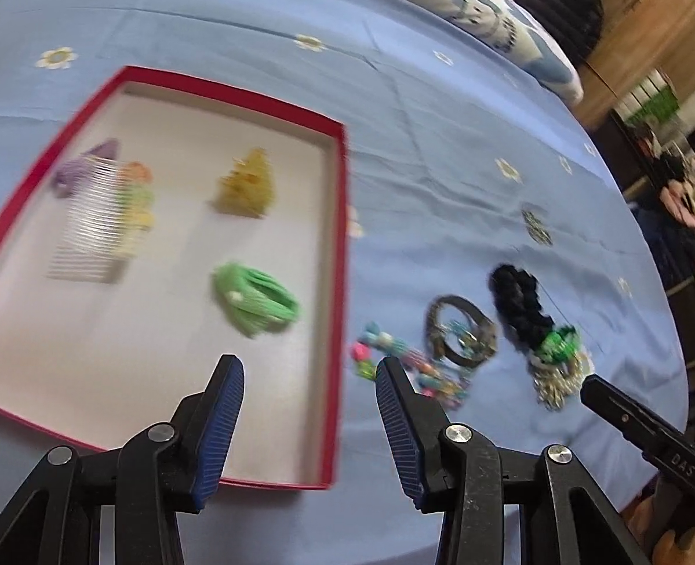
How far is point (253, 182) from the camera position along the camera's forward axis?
0.220 metres

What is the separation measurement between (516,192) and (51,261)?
1.702 ft

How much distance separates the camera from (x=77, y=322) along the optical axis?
5.99 inches

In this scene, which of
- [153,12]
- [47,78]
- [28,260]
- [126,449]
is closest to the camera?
[126,449]

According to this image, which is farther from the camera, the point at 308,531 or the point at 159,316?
the point at 159,316

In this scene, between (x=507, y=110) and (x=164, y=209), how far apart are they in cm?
68.0

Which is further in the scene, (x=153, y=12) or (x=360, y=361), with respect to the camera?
(x=153, y=12)

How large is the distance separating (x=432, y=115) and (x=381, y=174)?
0.184m

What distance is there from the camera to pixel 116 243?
0.602 feet

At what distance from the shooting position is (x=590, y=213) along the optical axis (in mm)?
586

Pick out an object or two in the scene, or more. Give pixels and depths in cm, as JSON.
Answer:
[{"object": "bed", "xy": [209, 20], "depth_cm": 34.2}]

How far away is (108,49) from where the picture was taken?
0.253m

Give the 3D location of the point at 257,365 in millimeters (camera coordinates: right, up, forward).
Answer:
(-50, -46, 192)

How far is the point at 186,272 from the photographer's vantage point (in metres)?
0.199

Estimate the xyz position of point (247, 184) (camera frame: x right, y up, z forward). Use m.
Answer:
(-0.064, 0.064, 0.220)

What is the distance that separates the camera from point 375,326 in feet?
0.791

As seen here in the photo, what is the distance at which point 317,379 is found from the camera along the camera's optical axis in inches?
7.93

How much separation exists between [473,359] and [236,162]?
0.786 feet
